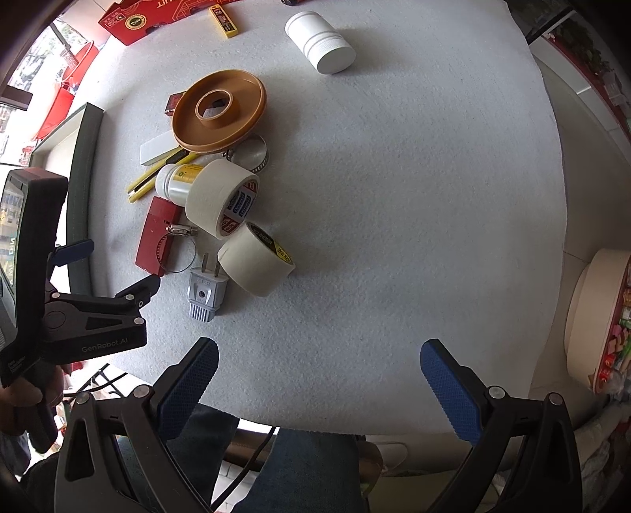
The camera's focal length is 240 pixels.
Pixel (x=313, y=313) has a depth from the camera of nineteen centimetres.
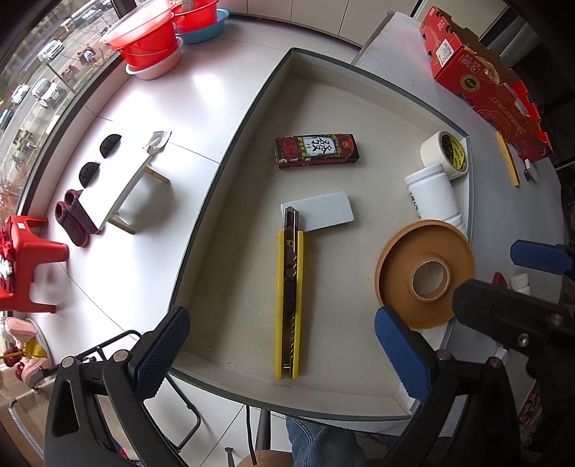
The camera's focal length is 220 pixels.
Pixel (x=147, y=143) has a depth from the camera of sixty-nine centimetres.
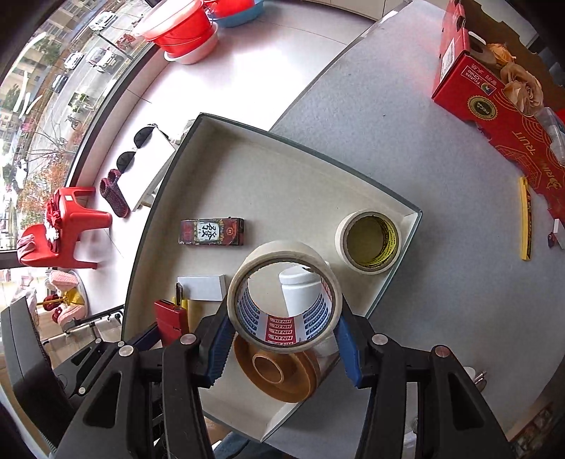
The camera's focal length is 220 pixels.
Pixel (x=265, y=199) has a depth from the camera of nineteen centimetres.
